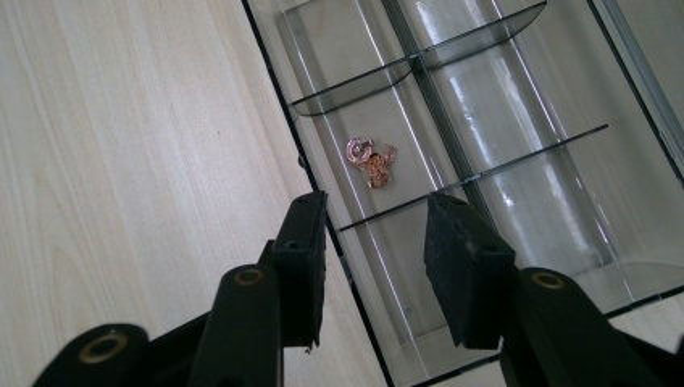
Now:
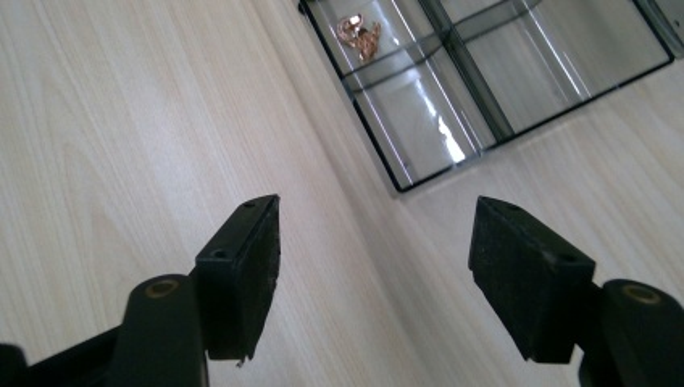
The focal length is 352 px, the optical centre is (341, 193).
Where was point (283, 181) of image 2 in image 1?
hidden
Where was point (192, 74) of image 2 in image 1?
[190, 187]
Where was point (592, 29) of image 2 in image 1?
[632, 173]
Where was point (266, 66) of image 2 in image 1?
[268, 186]
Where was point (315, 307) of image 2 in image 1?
out of view
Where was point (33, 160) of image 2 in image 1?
[24, 265]
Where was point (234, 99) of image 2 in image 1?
[232, 219]
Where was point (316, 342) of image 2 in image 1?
out of view
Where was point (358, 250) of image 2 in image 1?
out of view
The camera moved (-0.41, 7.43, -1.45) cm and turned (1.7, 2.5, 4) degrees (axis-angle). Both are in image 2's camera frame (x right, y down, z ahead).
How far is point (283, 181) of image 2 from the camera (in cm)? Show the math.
In image 1: hidden, so can't triangulate
Depth by eye ≈ 18.5 cm
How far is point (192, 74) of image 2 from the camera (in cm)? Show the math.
In image 1: (190, 187)
Lens distortion: small
Without the rotation = (190, 187) rotated by (-1.7, -2.5, -4) degrees = (172, 209)
Parallax in y = 209 - 74 = 135 px
Pixels from centre = 209 - 193 = 16 px
Depth = (focal length · move down - pixels from centre · move ahead) / parallax = (352 · 7.43 - 16 · (-1.45)) / 135 = (2615.36 - (-23.2)) / 135 = 2638.56 / 135 = 19.5 cm
